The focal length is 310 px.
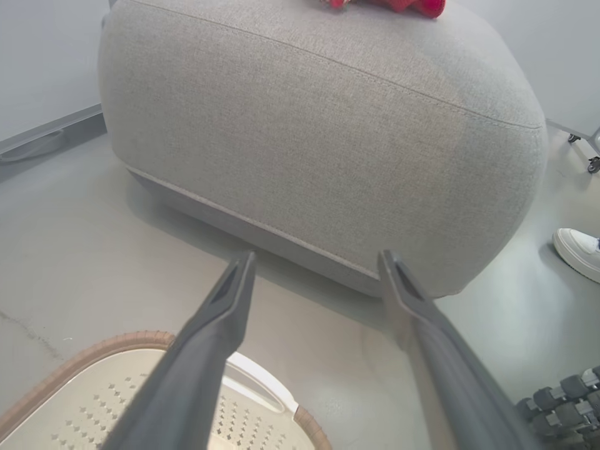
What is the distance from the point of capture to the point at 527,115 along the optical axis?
0.867 feet

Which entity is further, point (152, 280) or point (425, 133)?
point (152, 280)

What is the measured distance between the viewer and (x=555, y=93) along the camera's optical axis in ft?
3.28

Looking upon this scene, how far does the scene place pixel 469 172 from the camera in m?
0.26

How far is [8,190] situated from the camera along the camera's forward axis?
0.49 meters

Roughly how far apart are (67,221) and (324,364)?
1.413 feet

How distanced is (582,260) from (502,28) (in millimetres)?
840

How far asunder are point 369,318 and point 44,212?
0.52 metres

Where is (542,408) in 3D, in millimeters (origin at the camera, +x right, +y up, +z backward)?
(247, -189, -291)

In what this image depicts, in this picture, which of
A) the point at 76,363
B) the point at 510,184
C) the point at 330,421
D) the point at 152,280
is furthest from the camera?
the point at 152,280

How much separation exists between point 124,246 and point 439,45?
0.48 metres

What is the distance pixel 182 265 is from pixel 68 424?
245 millimetres

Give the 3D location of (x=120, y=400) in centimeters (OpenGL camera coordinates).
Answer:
(-14.8, -14.5, -26.0)

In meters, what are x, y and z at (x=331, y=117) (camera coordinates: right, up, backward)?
(0.029, 0.101, -0.282)

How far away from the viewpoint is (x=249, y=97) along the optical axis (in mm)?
303

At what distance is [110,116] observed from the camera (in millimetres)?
395

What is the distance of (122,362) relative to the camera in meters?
0.24

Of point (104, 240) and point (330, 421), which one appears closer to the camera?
point (330, 421)

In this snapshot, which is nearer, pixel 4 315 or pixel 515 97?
pixel 515 97

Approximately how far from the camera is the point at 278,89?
11.40 inches

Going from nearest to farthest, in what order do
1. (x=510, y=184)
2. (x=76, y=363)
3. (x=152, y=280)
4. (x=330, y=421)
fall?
(x=76, y=363) < (x=510, y=184) < (x=330, y=421) < (x=152, y=280)

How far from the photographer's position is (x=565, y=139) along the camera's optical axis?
1182mm

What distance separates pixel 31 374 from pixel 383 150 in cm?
42.7
